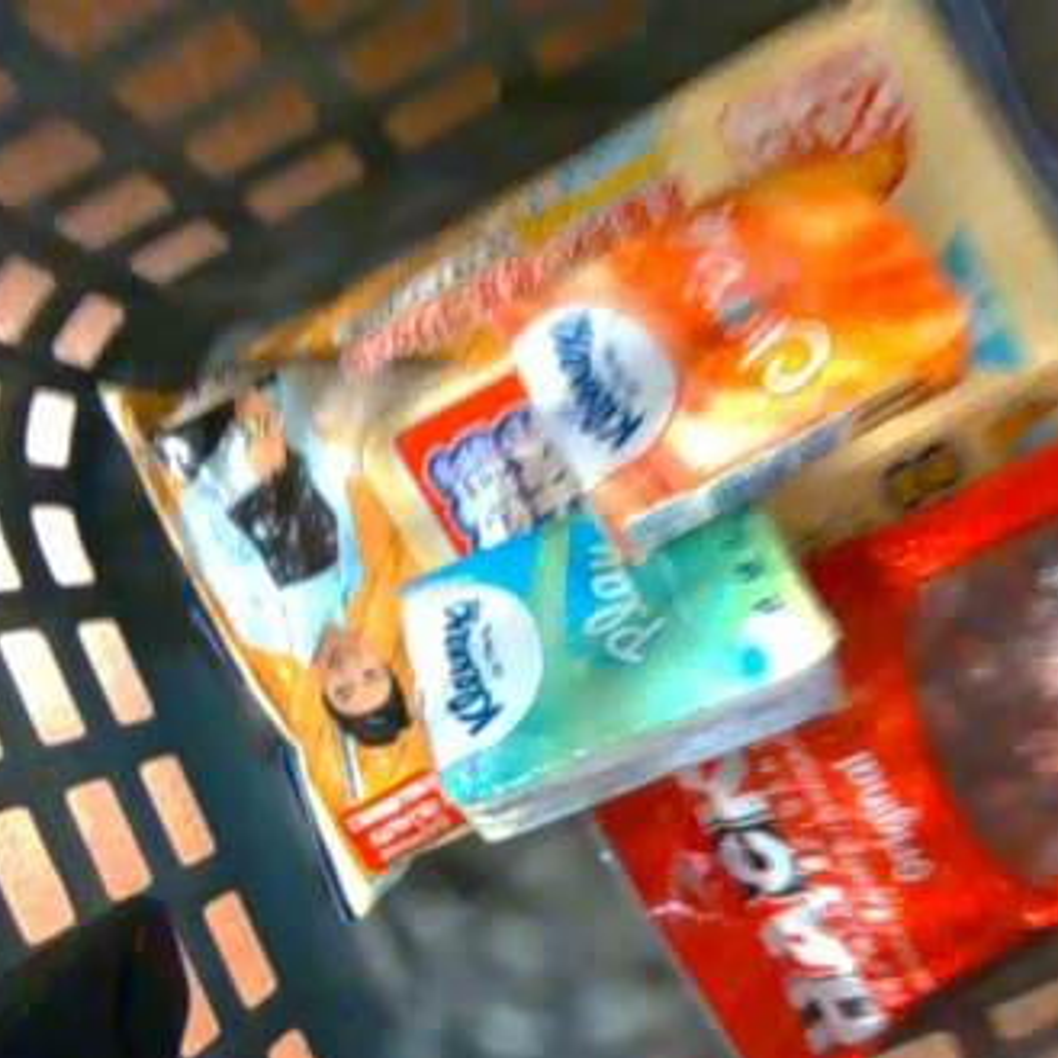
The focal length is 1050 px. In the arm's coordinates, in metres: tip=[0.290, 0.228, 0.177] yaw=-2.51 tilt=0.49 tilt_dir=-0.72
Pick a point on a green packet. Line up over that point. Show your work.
Green packet: pixel (606, 670)
Spot straight below the gripper: (701, 773)
Gap right in the picture: about -0.017 m
Gap up in the picture: about 0.019 m
Picture right, in the arm's axes = (cos(yaw), sin(yaw)) = (cos(-2.51), sin(-2.51)) = (-0.807, -0.590)
Picture up, in the arm's axes = (-sin(yaw), cos(yaw)) = (0.590, -0.807)
Move = gap right * picture right + gap up * picture up = -0.017 * (-0.807, -0.590) + 0.019 * (0.590, -0.807) = (0.025, -0.005) m
New position = tip + move = (0.290, 0.228) + (0.025, -0.005) = (0.315, 0.223) m
Length of the move = sqrt(0.025^2 + (-0.005)^2) = 0.025 m
Lined up already (within 0.02 m)? 0.025 >= 0.02, so no
